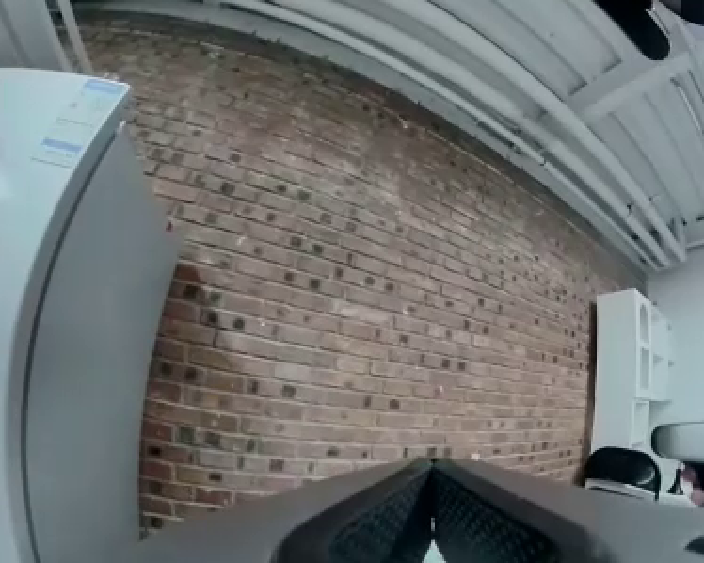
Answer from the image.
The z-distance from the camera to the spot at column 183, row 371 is 30.5 inches.
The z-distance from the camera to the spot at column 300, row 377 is 34.1 inches.
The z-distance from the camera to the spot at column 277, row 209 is 38.3 inches.
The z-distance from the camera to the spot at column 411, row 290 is 41.5 inches.
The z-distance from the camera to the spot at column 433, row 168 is 48.6 inches.
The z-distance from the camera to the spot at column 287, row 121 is 42.0 inches.
